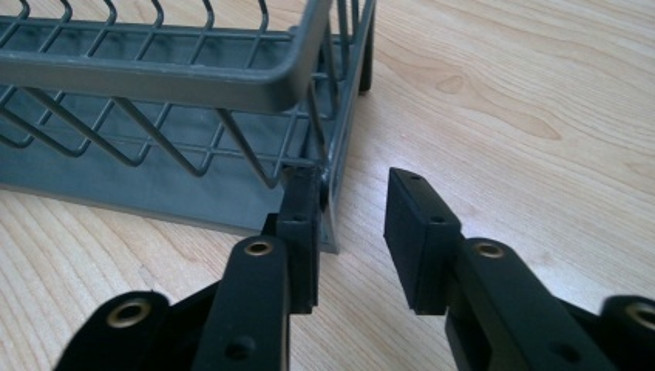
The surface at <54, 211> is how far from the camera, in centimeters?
~17.4 centimeters
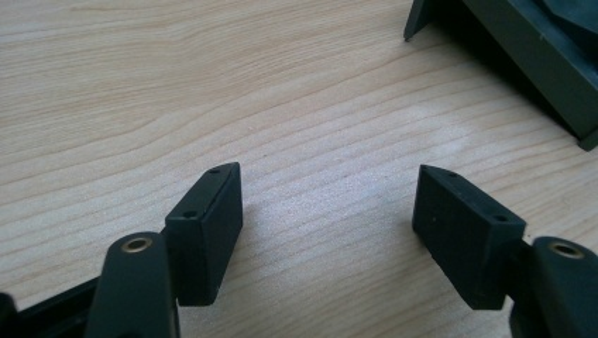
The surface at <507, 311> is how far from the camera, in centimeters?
~8.7 centimeters
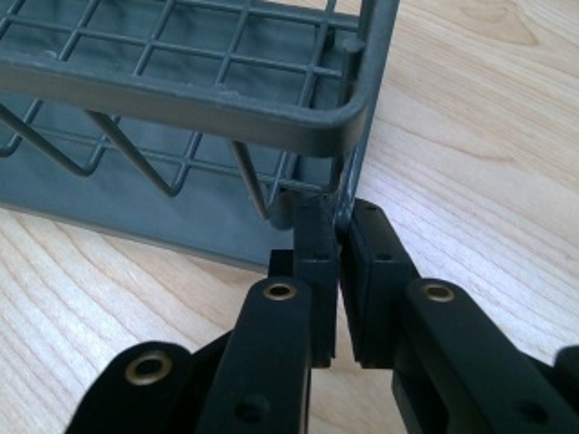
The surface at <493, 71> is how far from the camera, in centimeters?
~17.3 centimeters
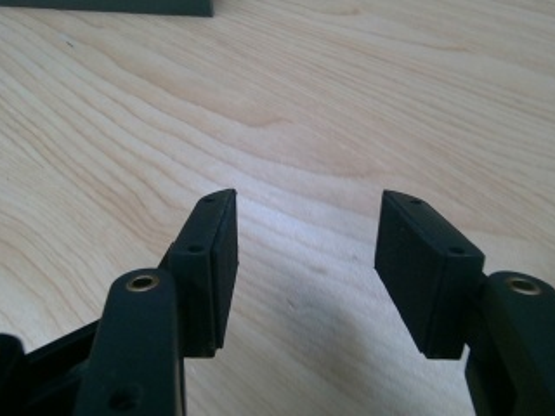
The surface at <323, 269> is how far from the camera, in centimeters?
~13.7 centimeters
